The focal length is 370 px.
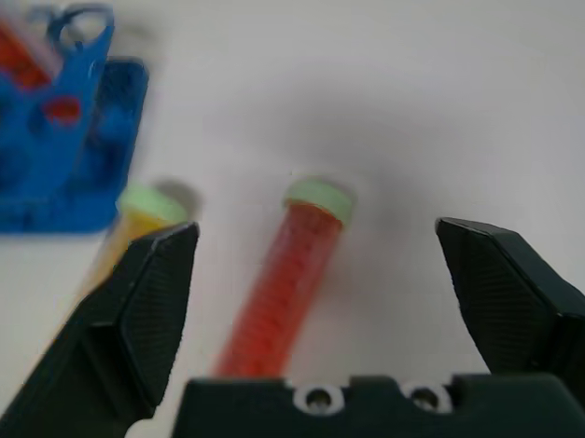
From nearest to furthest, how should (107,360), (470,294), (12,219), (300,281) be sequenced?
(107,360) < (470,294) < (300,281) < (12,219)

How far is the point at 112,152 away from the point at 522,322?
0.693 ft

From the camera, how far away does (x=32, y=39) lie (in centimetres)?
17.8

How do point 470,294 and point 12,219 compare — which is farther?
point 12,219

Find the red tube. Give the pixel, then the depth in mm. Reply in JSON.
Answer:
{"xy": [278, 286], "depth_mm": 166}

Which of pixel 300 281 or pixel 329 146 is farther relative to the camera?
pixel 329 146

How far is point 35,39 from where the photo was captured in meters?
0.180

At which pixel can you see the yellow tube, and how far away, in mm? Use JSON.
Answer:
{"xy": [144, 213], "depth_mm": 183}

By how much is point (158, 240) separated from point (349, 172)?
142 millimetres

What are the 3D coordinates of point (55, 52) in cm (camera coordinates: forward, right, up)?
(19.2, -12.5, 8.8)

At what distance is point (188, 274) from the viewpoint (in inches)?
3.67

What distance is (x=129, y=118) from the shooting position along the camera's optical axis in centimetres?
21.6

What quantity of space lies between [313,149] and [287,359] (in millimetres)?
113

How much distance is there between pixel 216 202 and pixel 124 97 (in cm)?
9.2

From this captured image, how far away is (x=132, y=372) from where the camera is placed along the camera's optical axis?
0.209 ft

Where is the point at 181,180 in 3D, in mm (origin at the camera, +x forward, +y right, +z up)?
(207, -62, 22)

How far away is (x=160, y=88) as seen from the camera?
233mm

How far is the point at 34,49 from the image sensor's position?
0.588ft

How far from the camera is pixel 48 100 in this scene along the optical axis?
18.9 centimetres
